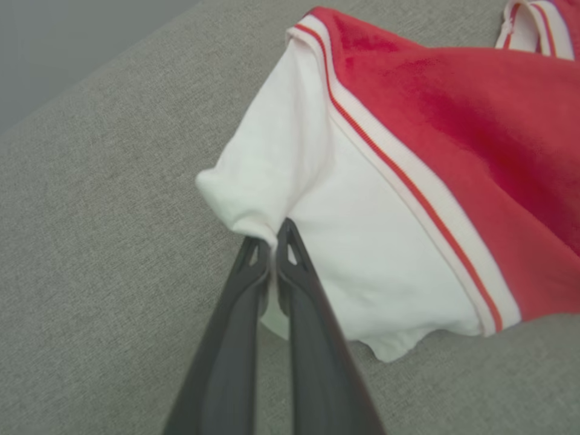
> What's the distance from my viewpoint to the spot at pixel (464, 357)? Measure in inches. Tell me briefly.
The camera is separated from the spot at pixel (464, 357) by 5.8 in.
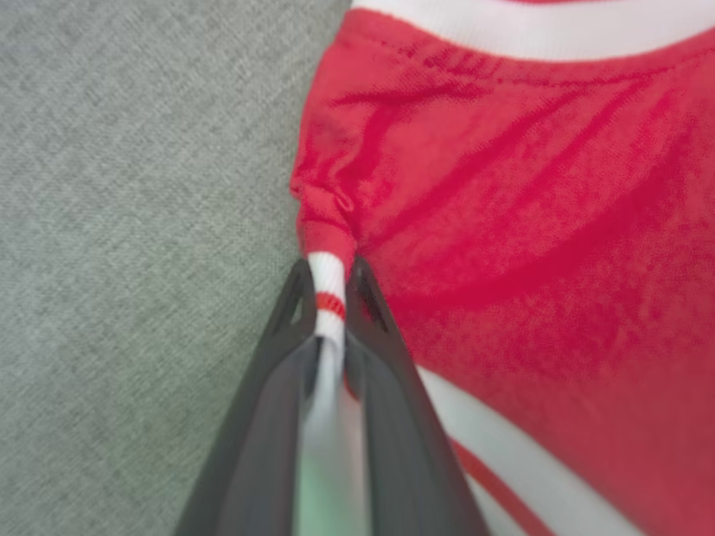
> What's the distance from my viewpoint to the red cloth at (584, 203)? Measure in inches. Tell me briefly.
The camera is separated from the red cloth at (584, 203) by 3.8 in.
